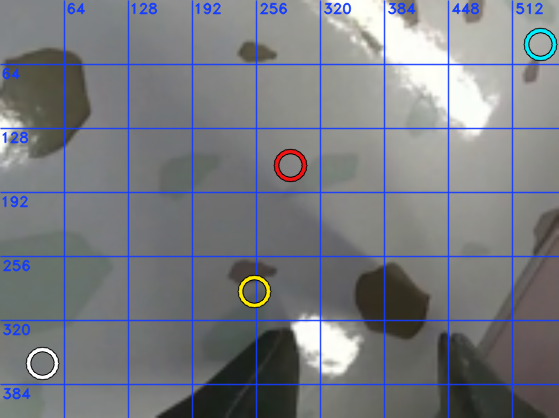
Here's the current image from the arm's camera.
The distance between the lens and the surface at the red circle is 139 mm.
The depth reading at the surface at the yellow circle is 147 mm.
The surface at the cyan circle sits 137 mm from the camera.
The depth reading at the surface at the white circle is 146 mm.
